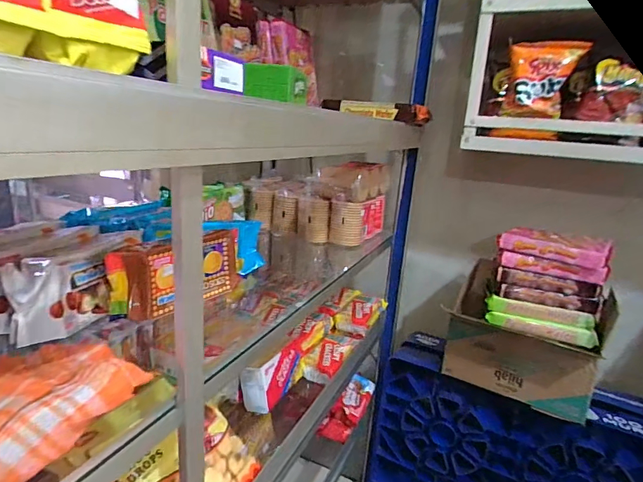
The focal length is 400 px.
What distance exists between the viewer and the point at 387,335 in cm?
112.7

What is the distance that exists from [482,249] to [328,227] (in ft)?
2.312

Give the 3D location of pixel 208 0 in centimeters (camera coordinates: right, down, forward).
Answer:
(-18.2, -38.8, 64.6)

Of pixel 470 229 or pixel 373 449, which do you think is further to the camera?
pixel 470 229

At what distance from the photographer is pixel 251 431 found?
893 millimetres

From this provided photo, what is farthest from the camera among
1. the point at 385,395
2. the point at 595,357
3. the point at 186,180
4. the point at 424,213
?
the point at 424,213

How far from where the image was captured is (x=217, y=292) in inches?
22.82

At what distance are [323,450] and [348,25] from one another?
4.543 ft

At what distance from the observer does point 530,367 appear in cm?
88.1

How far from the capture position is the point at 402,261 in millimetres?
1052

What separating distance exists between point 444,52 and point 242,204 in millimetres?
802

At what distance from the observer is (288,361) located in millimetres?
780

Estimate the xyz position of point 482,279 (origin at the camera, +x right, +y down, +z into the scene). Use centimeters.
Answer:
(42.1, 10.2, 105.1)

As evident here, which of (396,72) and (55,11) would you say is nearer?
(55,11)

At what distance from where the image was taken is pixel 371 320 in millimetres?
1021

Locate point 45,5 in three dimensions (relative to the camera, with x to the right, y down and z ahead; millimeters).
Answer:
(-149, -127, 216)

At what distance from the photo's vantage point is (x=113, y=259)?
0.475 meters

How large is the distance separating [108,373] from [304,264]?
2.008 ft

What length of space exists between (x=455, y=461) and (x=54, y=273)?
3.404 feet

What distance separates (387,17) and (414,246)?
804 mm

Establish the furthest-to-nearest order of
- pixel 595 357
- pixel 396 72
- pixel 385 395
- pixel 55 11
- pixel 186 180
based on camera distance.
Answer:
pixel 396 72 > pixel 385 395 > pixel 595 357 > pixel 186 180 > pixel 55 11

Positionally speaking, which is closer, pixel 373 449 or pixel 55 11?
pixel 55 11

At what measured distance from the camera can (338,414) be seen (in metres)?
1.040
